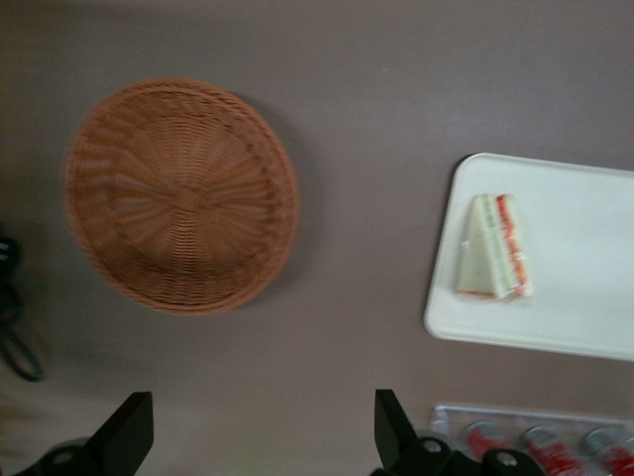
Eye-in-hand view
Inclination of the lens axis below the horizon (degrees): 76
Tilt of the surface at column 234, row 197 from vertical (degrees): 88
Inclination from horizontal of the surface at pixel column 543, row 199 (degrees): 0
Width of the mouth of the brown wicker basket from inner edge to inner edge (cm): 28
